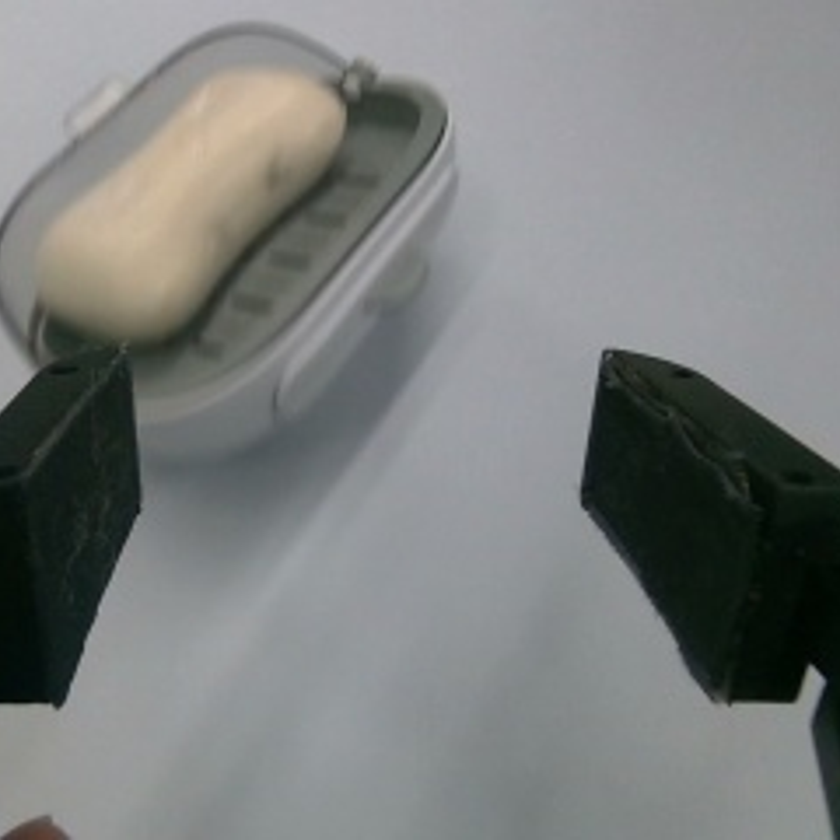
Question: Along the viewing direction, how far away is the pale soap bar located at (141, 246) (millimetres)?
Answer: The pale soap bar located at (141, 246) sits about 170 mm away.

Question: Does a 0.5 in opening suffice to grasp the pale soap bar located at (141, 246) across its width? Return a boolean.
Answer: false

